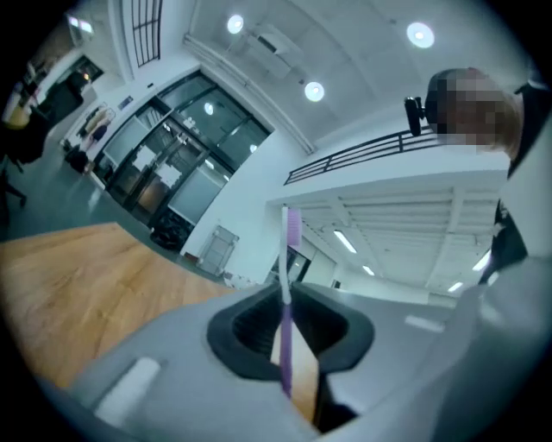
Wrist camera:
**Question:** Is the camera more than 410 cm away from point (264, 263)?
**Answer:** nope

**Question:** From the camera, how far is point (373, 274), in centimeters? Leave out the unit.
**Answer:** 381.9

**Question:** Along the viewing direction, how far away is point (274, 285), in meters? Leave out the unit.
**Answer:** 0.097

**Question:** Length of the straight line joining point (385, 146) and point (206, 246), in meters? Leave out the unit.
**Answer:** 3.470

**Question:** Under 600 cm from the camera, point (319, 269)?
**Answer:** yep

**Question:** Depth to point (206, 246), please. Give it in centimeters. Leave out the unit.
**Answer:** 233.8

